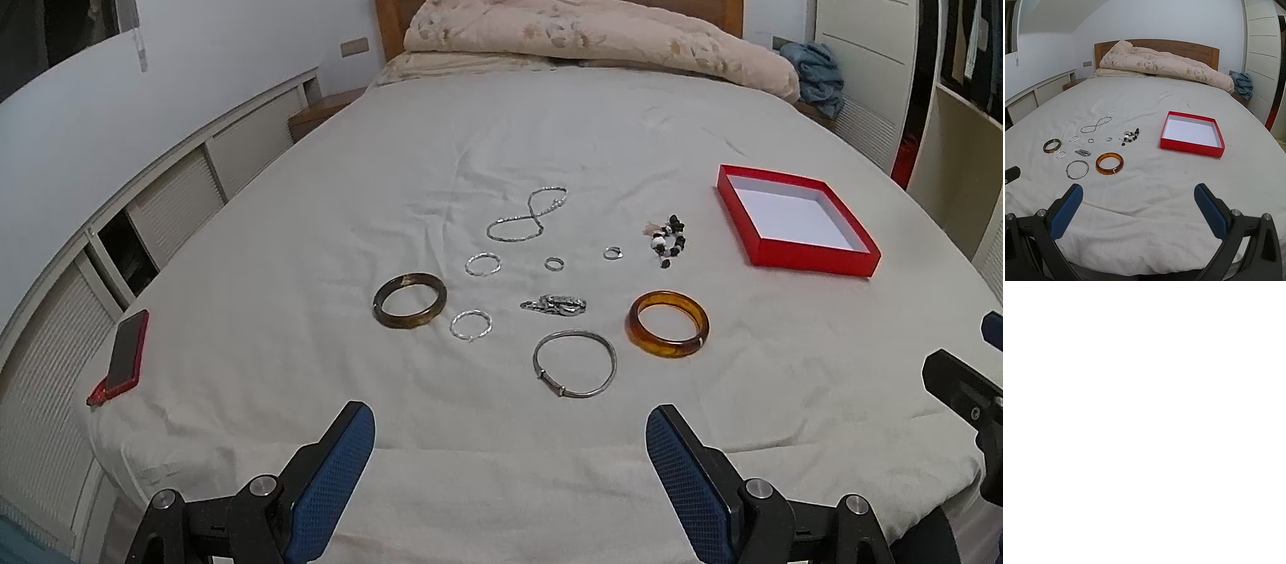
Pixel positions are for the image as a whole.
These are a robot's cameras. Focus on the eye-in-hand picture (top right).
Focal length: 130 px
Q: Find out if the empty red box located at (1192, 134) is farther than 0.2 metres from the camera
True or false?
A: True
Q: Which lies at a shorter distance from the camera: pixel (1208, 102) or pixel (1051, 91)?
A: Pixel (1208, 102)
Q: Distance of pixel (1236, 141) from the lens, in meters?
A: 0.459 metres
Q: Depth-wise, which is further back, pixel (1170, 250) or pixel (1038, 181)?
A: Pixel (1038, 181)
Q: Tell me the distance from the viewpoint to pixel (1159, 106). Use meters.
A: 0.687 metres
Q: How far is it from the empty red box located at (1192, 134) over to pixel (1051, 91), in meters?
A: 1.930 metres
Q: Can you measure pixel (1038, 181) to pixel (1170, 250), in meters?
A: 0.379 metres
Q: What's the depth of pixel (1238, 63) in this frame, in meters?
A: 1.436 metres
